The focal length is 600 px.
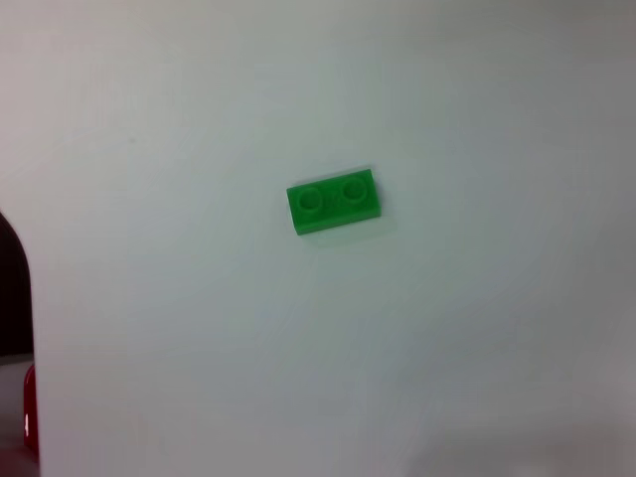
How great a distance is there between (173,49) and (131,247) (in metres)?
0.082

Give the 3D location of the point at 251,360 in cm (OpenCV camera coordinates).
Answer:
(-2.5, 4.0, 20.4)

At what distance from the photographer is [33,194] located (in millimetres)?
230

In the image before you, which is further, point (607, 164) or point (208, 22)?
point (208, 22)

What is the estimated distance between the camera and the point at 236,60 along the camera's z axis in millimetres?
237

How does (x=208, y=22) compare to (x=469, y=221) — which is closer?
(x=469, y=221)

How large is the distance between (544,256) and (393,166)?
6.1 cm

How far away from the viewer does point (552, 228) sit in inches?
8.12

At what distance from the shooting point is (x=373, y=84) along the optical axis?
0.228m

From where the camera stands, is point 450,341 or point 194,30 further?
point 194,30

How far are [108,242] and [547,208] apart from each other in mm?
156

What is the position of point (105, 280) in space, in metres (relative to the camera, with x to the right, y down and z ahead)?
(-0.078, 0.014, 0.218)

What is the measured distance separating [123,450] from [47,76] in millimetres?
149

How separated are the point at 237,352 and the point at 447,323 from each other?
0.072 m

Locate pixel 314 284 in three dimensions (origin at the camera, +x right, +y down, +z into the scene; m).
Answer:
(-0.003, 0.015, 0.209)

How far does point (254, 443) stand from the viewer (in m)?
0.197

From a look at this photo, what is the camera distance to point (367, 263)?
20.9 cm

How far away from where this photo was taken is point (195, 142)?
0.229 meters

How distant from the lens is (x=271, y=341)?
0.674 feet

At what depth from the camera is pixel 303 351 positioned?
203mm
